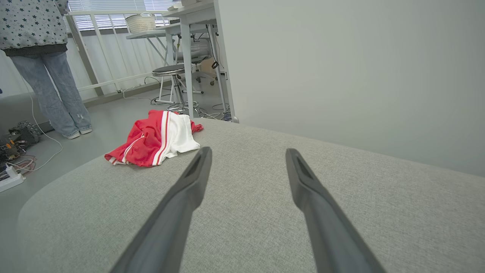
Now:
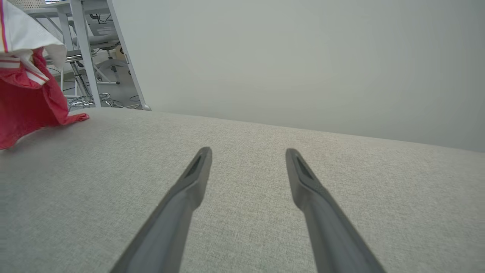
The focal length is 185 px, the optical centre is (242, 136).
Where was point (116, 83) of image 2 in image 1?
[201, 92]
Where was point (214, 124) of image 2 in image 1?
[326, 148]
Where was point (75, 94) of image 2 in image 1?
[169, 100]
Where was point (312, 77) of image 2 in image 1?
[440, 103]
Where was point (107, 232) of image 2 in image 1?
[257, 251]
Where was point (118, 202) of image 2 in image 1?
[259, 221]
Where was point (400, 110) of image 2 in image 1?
out of view
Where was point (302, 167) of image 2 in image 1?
on the gripper
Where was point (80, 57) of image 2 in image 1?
[181, 71]
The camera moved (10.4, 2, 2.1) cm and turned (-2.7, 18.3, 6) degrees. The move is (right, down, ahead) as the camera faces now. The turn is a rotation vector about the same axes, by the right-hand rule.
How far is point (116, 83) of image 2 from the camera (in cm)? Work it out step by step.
Match in image 1: (201, 92)
Lens distortion: small
Corrected for the turn = (201, 92) rotated by (2.7, -18.3, -6) degrees = (125, 84)
Shift in x = 125 - 116 = 9 px, too small to triangulate
Depth by eye ≈ 208.4 cm
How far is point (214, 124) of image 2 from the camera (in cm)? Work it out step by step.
Match in image 1: (326, 148)
Lens distortion: small
Corrected for the turn = (326, 148) rotated by (2.7, -18.3, -6) degrees = (262, 133)
Shift in x = 262 - 214 = 48 px
Pixels from centre = 262 - 242 = 20 px
Depth = (focal length · move right - pixels from centre · move ahead) / shift = (185 · 10.4 - 20 · 2.1) / 48 = (1924 - 42) / 48 = 1882 / 48 = 39.2 cm
